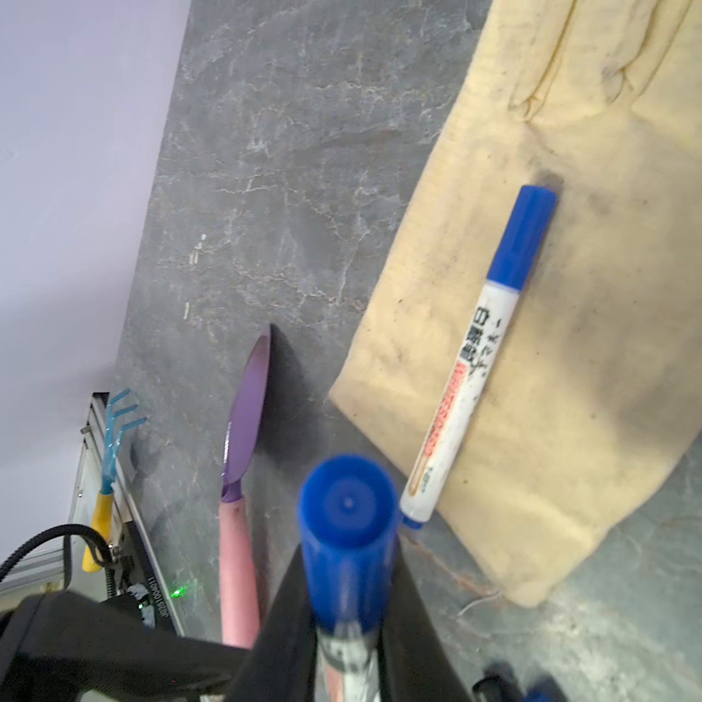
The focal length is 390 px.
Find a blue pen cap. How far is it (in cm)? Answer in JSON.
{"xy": [344, 591], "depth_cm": 5.8}
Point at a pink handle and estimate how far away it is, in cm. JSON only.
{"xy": [235, 549], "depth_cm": 25.6}
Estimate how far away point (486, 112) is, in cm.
16.5
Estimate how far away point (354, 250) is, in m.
0.228
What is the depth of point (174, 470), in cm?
38.4
